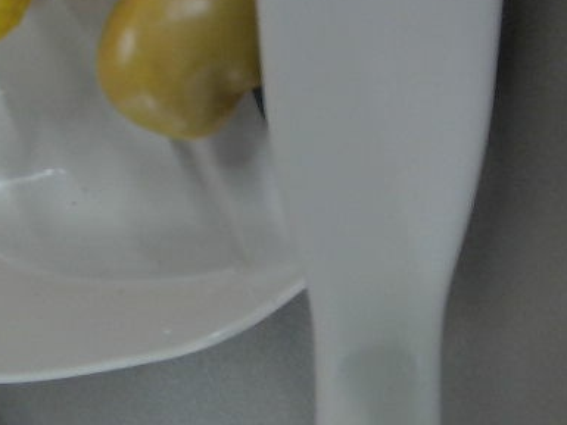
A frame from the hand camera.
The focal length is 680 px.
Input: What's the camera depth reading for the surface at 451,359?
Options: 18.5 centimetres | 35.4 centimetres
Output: 18.5 centimetres
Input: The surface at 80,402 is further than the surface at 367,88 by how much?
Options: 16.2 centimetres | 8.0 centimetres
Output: 16.2 centimetres
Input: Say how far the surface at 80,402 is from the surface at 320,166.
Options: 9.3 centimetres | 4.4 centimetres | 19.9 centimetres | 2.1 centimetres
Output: 19.9 centimetres
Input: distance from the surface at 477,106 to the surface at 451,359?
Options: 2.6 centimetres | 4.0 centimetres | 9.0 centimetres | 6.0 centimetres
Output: 9.0 centimetres
